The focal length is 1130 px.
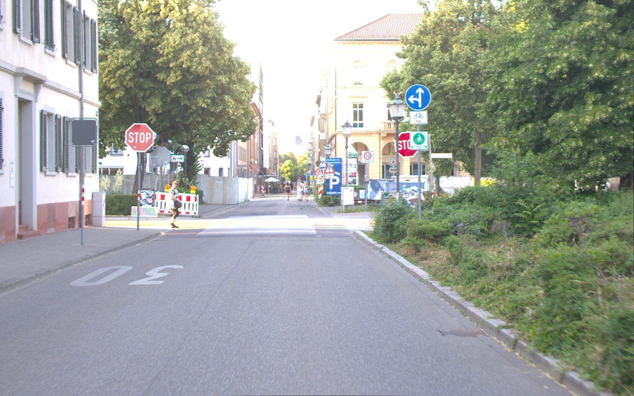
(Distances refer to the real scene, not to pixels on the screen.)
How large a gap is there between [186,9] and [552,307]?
44650 mm

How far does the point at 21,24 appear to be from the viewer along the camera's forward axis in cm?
2721

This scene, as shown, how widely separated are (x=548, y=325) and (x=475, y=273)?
4.49 meters

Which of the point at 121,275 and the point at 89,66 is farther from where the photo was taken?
the point at 89,66

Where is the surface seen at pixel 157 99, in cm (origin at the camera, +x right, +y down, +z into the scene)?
(-851, -506, 6116)

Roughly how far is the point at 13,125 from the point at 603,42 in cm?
1360

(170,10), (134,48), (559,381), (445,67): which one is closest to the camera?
(559,381)

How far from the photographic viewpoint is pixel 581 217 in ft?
64.0

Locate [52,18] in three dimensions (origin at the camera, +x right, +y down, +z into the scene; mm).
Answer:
(-7068, -4681, 30411)

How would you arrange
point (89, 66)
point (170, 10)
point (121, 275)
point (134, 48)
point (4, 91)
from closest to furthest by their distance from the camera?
1. point (121, 275)
2. point (4, 91)
3. point (89, 66)
4. point (170, 10)
5. point (134, 48)

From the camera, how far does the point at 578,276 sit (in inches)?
392

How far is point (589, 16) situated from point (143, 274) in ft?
41.0

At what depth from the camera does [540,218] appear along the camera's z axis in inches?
854

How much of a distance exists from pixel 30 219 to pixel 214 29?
2475cm

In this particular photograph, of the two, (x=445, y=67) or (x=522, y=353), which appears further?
(x=445, y=67)

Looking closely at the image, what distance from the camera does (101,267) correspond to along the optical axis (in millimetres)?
21566

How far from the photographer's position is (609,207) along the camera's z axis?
22108 mm

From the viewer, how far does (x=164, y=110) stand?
182 ft

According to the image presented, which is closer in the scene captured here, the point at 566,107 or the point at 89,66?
the point at 566,107

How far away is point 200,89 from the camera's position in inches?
2100

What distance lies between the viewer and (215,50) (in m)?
51.8

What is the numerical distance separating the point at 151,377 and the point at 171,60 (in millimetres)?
43589

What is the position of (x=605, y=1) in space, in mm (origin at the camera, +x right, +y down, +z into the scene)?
(6674, -4409, 26035)
